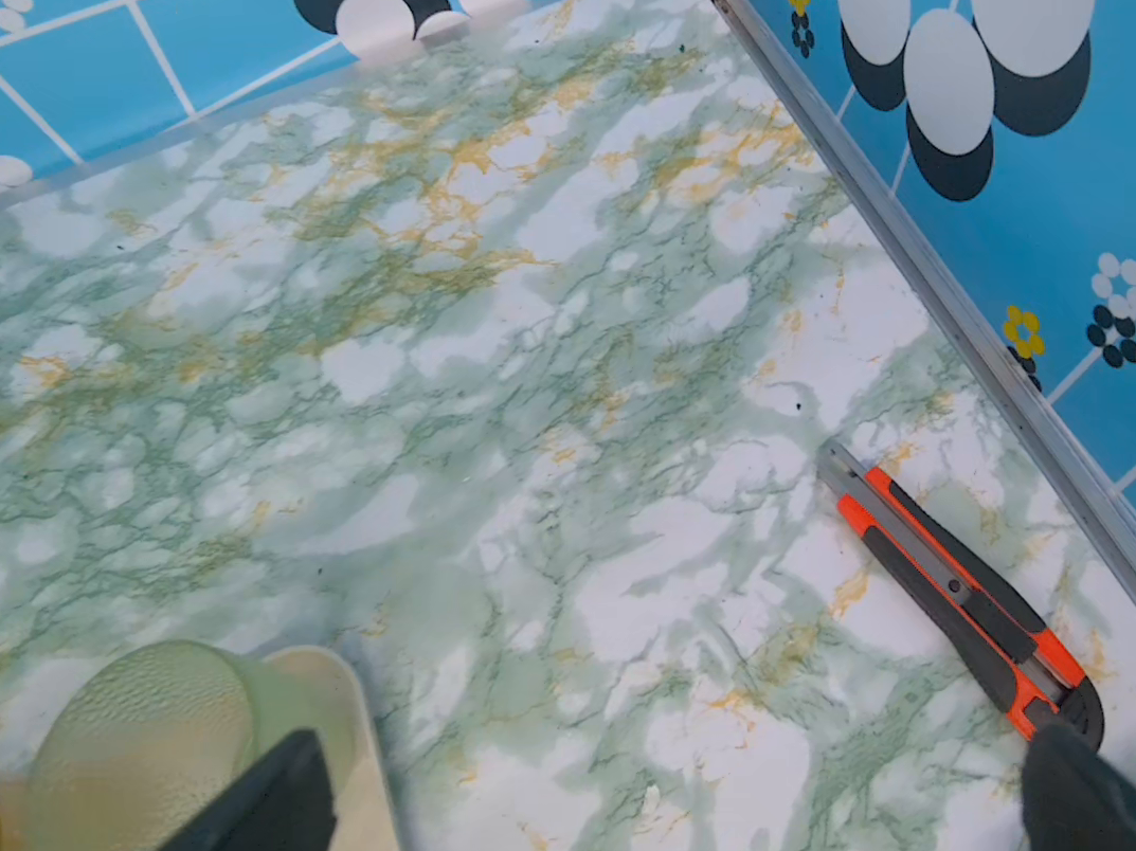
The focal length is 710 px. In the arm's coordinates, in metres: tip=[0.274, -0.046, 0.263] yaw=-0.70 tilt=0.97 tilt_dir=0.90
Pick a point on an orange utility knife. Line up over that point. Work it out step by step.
Orange utility knife: at (963, 591)
Going straight down, the gripper lands at: (686, 773)
Error right in the image ≈ 0.129 m
Error up in the image ≈ 0.070 m
Image right, in the arm's axes = (cos(yaw), sin(yaw)) = (cos(-0.70), sin(-0.70)) = (0.765, -0.644)
Image up, in the arm's axes = (-sin(yaw), cos(yaw)) = (0.644, 0.765)
Move = error right × image right + error up × image up = 0.129 × (0.765, -0.644) + 0.070 × (0.644, 0.765) = (0.144, -0.030) m
New position = tip + move = (0.274, -0.046) + (0.144, -0.030) = (0.418, -0.076) m
Length of the move = √(0.144² + (-0.030)²) = 0.147 m
Lined up before the move (within 0.02 m)? 0.147 ≥ 0.02, so no
